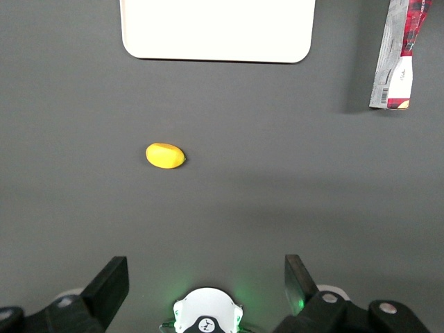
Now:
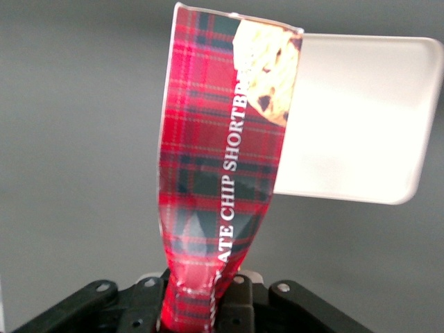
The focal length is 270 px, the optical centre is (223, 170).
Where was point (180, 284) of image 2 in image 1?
moved
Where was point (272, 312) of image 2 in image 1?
on the gripper
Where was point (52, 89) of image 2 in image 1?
out of view
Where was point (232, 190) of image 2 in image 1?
out of view
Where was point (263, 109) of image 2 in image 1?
out of view
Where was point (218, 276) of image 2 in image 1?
moved
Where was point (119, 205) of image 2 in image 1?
[55, 64]
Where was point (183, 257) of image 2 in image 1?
moved
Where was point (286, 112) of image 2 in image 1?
out of view
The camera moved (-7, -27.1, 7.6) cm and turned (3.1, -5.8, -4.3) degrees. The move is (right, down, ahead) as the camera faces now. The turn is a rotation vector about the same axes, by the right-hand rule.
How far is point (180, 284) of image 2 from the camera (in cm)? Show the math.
In image 1: it moved, so can't triangulate
Depth by eye ≈ 9.3 cm
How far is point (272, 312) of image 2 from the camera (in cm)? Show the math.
In image 1: it moves with the camera, so can't triangulate
Depth by eye ≈ 10.4 cm
